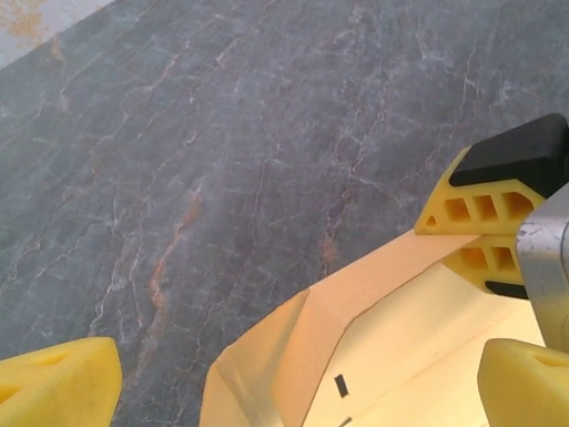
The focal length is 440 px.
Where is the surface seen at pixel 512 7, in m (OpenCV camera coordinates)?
(0.219, -0.198, 0.403)

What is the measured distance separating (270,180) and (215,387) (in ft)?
0.580

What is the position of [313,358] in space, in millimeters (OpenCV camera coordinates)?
(10, 52, 157)

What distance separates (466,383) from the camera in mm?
241

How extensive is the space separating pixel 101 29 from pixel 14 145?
147mm

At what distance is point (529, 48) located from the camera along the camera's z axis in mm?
374

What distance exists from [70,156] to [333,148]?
8.03 inches

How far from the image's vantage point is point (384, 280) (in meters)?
0.160

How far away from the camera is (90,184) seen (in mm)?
325

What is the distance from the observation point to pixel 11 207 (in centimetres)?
31.9

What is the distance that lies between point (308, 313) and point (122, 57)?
0.330m

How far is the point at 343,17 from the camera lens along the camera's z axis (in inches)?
16.08

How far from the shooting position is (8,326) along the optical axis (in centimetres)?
27.5

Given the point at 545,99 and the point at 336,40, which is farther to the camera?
the point at 336,40

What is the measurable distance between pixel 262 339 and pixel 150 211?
0.171 meters

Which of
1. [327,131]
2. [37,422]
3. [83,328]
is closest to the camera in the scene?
[37,422]

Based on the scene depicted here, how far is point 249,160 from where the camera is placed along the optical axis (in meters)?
0.329

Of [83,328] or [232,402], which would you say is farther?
[83,328]

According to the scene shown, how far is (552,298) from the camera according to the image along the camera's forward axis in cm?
8.2

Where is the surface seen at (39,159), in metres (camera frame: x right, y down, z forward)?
(-0.191, -0.042, 0.340)

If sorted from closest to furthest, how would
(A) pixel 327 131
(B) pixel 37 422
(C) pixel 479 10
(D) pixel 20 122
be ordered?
(B) pixel 37 422
(A) pixel 327 131
(D) pixel 20 122
(C) pixel 479 10

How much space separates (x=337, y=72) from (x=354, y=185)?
11.8cm

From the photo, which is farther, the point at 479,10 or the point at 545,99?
the point at 479,10
